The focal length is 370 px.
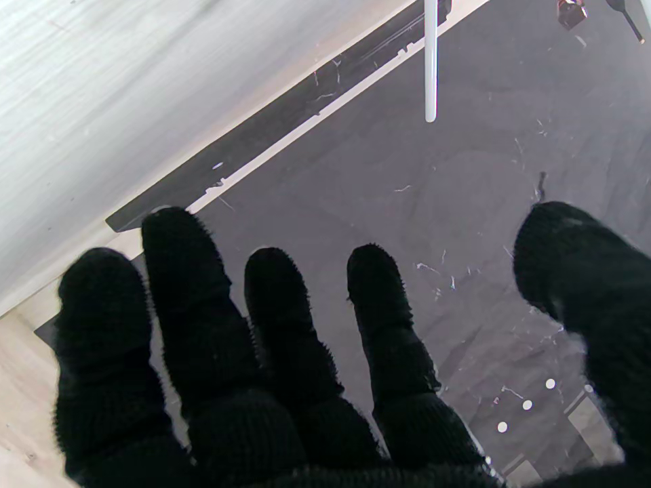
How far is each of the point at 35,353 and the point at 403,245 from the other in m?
0.52

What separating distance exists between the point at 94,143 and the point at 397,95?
1.345 feet

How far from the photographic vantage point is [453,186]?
1.887 feet

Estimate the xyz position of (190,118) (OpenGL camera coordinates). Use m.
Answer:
(-0.145, 0.137, -0.417)

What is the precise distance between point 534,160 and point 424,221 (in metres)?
0.23

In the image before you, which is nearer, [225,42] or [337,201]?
[225,42]

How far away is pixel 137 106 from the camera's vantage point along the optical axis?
311 mm

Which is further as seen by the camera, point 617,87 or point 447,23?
point 617,87

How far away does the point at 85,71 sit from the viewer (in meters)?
0.23

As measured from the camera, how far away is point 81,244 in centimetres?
50.5

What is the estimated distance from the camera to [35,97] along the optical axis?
219 mm

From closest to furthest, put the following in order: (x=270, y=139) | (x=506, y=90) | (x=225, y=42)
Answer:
(x=225, y=42) < (x=270, y=139) < (x=506, y=90)

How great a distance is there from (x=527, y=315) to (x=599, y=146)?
13.00 inches

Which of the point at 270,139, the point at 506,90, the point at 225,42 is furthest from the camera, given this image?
the point at 506,90

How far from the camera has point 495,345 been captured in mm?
594

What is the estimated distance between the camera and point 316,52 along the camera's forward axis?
20.40 inches

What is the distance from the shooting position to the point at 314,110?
1.772 feet

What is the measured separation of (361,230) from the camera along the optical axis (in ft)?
1.84

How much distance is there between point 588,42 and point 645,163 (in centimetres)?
24.7

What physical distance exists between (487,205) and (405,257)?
6.45 inches

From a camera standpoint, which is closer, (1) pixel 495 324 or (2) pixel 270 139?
(2) pixel 270 139

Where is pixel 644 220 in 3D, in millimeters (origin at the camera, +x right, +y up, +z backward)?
(595, 44, -636)

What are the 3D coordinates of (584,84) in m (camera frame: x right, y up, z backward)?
(0.455, 0.281, -0.611)
